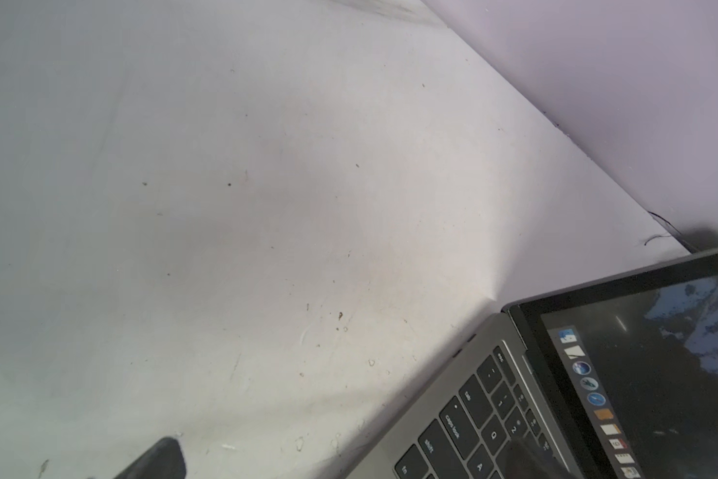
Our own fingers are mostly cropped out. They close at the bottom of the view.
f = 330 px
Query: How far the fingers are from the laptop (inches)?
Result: 7.8 in
